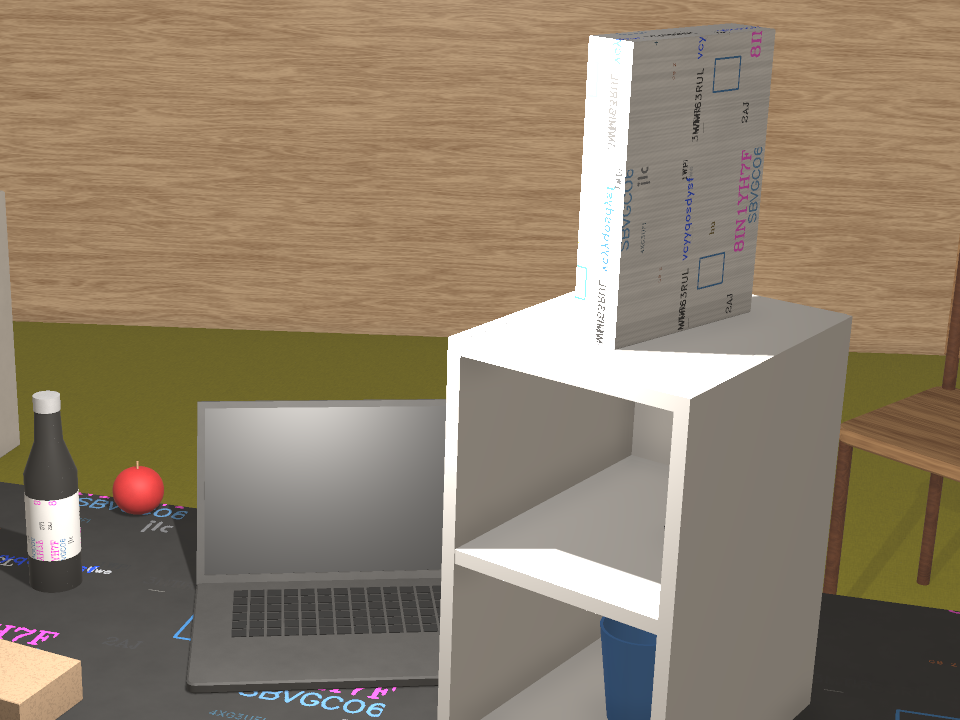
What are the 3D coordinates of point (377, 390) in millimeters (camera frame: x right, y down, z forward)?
(-299, 89, 4697)

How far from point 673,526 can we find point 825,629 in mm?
571

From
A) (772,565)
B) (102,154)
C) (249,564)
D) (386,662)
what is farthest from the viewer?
(102,154)

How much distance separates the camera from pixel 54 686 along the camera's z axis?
158.3 centimetres

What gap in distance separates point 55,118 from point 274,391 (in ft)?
3.831

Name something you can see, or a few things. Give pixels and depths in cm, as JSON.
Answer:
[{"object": "laptop", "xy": [318, 545], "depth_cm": 188.8}, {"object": "box", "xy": [670, 179], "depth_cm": 141.0}]

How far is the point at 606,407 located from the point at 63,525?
0.644 m

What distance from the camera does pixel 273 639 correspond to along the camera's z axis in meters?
1.741

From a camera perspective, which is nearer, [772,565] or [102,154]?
[772,565]

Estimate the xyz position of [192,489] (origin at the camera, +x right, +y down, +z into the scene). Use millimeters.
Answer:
(-707, 318, 3958)

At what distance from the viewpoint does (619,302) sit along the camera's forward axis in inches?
55.26

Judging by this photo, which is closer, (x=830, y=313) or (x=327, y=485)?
(x=830, y=313)

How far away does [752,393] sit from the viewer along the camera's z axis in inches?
54.85

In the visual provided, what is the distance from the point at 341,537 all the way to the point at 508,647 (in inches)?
13.86

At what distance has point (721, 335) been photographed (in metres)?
1.469

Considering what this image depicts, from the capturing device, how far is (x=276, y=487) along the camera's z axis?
6.222 feet

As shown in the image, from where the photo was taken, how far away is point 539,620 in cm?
164.8

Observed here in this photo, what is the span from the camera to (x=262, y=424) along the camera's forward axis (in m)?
1.910
